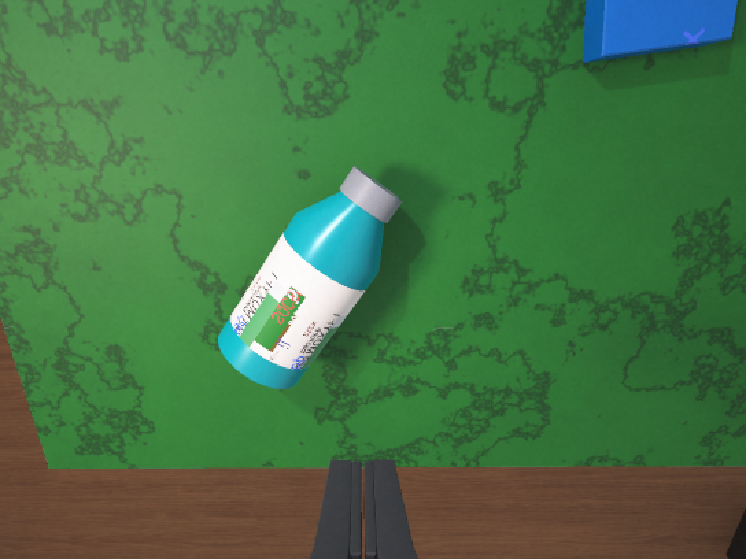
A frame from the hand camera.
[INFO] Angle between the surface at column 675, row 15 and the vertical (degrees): 90
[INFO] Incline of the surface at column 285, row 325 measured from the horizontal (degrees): 2
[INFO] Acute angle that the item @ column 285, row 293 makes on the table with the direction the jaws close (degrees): 55
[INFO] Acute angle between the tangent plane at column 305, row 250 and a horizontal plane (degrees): 31
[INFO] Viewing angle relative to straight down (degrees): 17
